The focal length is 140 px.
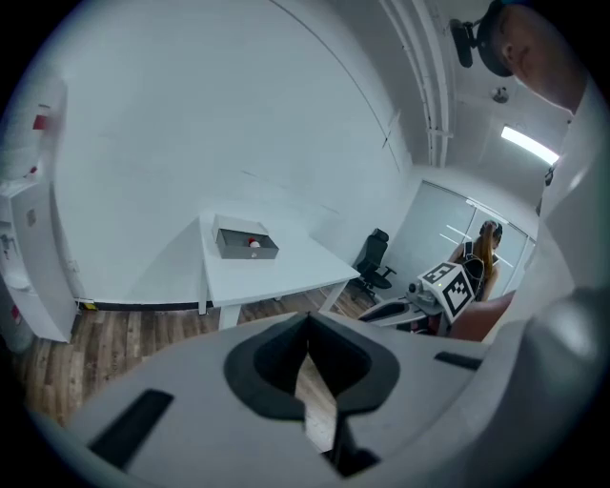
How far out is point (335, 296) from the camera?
945 millimetres

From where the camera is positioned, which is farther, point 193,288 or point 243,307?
point 243,307

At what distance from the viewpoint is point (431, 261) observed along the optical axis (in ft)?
6.390

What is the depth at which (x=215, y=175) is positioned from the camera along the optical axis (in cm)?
61.1

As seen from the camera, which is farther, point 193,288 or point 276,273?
point 193,288

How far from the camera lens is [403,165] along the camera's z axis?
1863 mm

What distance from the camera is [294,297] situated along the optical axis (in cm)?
149.4

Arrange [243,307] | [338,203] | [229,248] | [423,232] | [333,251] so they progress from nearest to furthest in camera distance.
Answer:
1. [229,248]
2. [243,307]
3. [338,203]
4. [333,251]
5. [423,232]

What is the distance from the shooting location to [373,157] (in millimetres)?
1314

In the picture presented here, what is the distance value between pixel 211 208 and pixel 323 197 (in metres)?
0.836

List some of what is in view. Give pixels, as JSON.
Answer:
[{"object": "box", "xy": [231, 245]}, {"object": "person", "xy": [485, 251]}]

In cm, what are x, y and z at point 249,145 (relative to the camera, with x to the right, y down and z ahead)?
(-29.4, -51.0, 63.6)

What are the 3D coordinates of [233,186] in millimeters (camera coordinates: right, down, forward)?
(-385, -305, 695)

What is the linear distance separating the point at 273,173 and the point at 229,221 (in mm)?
410

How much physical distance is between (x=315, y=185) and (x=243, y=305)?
1.145 meters

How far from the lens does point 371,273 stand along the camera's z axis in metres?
2.257

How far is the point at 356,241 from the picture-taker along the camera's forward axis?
78.54 inches

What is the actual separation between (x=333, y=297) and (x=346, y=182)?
3.291 feet
